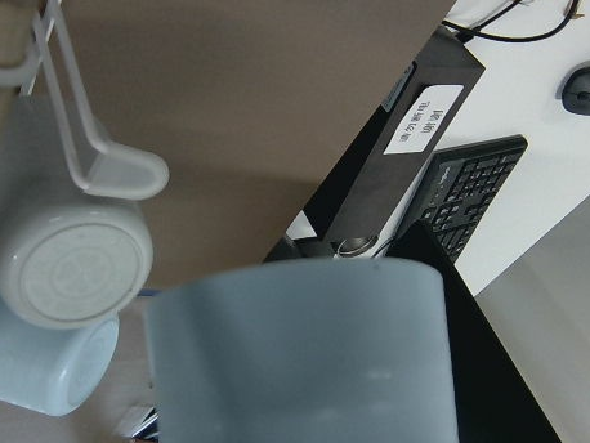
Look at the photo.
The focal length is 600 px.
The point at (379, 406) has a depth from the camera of 103mm.
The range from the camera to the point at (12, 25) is 119mm.
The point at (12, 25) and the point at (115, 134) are 264mm apart.
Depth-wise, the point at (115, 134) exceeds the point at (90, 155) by 202mm.
